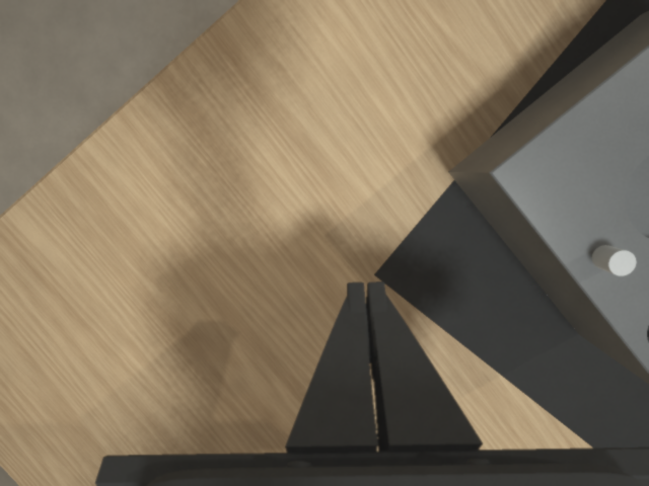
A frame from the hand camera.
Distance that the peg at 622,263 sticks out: 0.9 cm
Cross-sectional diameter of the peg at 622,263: 0.8 cm
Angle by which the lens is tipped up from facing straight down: 10 degrees
